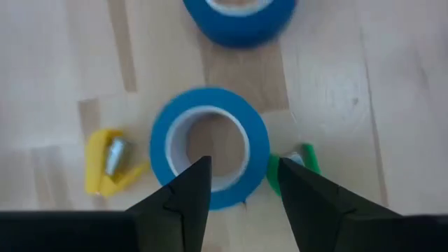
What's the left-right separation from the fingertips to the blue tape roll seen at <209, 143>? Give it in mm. 19 to the left
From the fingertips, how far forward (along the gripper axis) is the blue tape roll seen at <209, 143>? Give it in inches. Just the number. 1
